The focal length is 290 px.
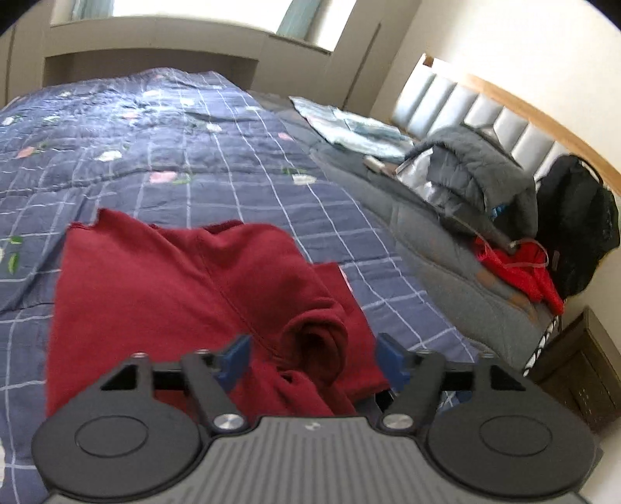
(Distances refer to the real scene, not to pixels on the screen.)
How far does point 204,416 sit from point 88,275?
0.180m

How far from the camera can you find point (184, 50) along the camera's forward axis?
1207mm

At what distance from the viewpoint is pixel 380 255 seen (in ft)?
1.332

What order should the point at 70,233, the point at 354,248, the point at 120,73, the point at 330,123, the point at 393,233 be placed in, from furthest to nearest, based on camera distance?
1. the point at 120,73
2. the point at 330,123
3. the point at 393,233
4. the point at 354,248
5. the point at 70,233

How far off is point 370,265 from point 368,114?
2119 mm

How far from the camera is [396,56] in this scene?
1.698m

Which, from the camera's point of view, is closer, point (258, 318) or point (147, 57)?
point (258, 318)

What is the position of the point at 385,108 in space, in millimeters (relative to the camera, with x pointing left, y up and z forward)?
(-552, 1226, 1911)

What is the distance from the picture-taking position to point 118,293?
169 mm

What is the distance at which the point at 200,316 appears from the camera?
0.621 feet

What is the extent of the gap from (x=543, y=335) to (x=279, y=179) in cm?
65.1

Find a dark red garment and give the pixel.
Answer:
[186,295]

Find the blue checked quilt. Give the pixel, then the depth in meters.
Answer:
(217, 155), 0.469 meters

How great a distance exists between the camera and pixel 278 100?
114.8cm

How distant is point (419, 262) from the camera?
0.490m

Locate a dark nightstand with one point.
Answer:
[578, 368]

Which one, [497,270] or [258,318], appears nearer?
[258,318]

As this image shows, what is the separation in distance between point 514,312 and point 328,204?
1.465ft

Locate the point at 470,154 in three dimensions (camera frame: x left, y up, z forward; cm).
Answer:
(-39.7, 29.0, 60.9)

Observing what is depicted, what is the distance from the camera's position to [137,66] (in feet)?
3.772
